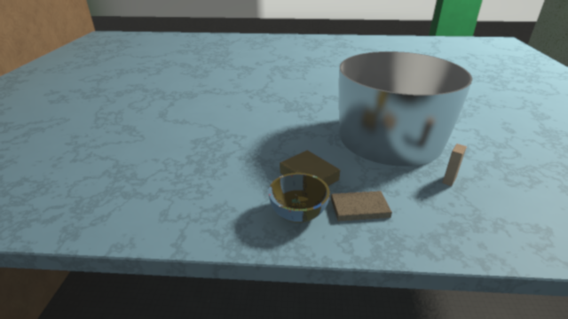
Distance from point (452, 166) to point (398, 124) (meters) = 0.100
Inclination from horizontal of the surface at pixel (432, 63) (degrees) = 88
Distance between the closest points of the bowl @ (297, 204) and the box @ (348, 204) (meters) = 0.017
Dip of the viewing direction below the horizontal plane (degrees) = 33
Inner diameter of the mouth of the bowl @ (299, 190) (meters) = 0.075
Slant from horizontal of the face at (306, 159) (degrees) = 0
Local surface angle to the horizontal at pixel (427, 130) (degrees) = 84
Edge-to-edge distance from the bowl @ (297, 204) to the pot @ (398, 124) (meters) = 0.137
